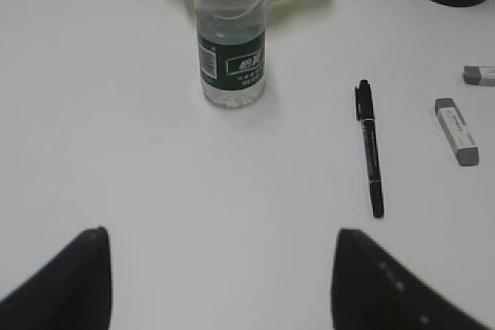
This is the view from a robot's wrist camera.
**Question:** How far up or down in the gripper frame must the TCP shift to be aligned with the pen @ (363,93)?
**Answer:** Down 6.4 centimeters

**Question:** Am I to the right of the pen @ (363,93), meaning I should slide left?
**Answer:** No

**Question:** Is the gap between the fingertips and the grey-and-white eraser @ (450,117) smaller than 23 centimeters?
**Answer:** No

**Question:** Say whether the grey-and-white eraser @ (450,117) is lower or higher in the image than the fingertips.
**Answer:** Higher

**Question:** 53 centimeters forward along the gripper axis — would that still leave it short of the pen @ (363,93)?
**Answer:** No

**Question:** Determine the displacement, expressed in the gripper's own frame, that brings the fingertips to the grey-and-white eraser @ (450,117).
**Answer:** Right 20.0 centimeters, then down 7.5 centimeters, then forward 31.7 centimeters

